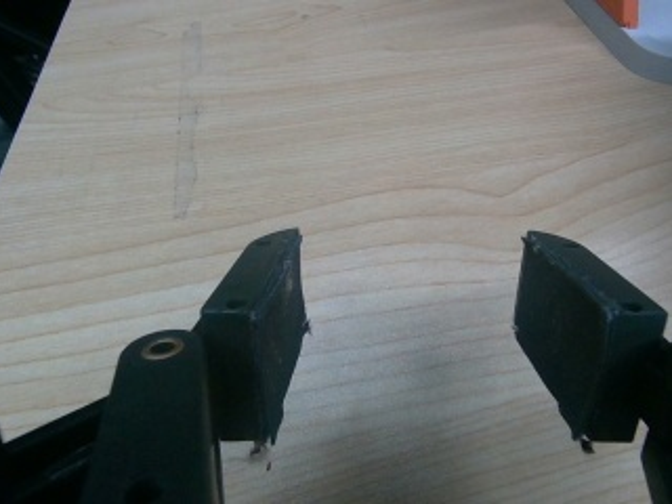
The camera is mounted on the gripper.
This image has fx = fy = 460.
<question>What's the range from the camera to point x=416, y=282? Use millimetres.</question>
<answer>148</answer>
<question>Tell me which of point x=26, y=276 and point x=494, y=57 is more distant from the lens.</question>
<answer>point x=494, y=57</answer>
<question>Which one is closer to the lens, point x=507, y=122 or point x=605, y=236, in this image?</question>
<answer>point x=605, y=236</answer>
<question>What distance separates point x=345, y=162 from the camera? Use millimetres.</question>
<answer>185</answer>
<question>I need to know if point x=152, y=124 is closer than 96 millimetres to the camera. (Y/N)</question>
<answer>N</answer>
